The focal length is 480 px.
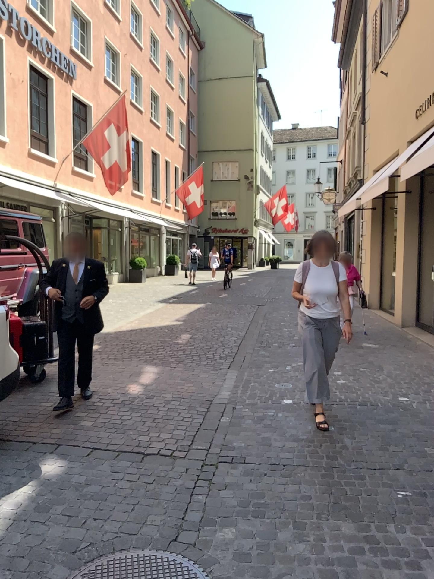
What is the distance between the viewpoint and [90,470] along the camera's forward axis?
10.9 ft

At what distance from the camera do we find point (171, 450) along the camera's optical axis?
3.71 meters

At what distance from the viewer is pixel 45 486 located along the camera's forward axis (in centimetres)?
310

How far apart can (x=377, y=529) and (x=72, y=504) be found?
1.76 m

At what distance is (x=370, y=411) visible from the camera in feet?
14.8

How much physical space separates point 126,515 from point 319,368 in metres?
2.30

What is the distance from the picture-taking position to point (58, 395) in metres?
4.60

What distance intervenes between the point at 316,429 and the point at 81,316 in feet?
7.89

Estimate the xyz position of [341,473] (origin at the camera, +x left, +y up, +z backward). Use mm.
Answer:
(-849, -1272, -3330)

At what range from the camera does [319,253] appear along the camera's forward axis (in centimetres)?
436

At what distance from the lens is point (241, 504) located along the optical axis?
2.95m

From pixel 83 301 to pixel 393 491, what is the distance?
3.08m

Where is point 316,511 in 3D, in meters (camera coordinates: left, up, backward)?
(-0.58, -1.32, -2.85)

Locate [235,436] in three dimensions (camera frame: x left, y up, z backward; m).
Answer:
(-0.14, -1.23, -4.00)

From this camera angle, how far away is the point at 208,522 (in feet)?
9.06

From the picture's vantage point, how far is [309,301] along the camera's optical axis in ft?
14.5
